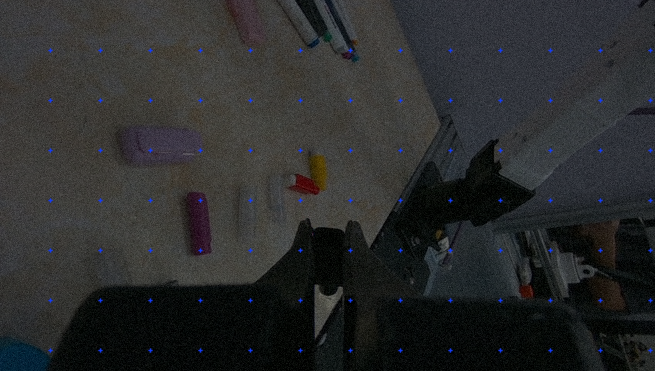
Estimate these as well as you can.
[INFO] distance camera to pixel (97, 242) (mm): 181
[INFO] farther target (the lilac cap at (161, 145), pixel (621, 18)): pixel (621, 18)
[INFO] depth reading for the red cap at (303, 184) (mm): 305
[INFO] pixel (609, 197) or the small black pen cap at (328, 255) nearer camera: small black pen cap at (328, 255)
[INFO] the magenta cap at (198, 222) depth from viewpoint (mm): 219
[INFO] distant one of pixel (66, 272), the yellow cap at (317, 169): yellow cap at (317, 169)
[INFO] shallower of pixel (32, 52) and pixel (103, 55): pixel (32, 52)
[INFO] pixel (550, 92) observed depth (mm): 638
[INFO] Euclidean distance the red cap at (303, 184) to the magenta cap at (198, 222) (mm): 108
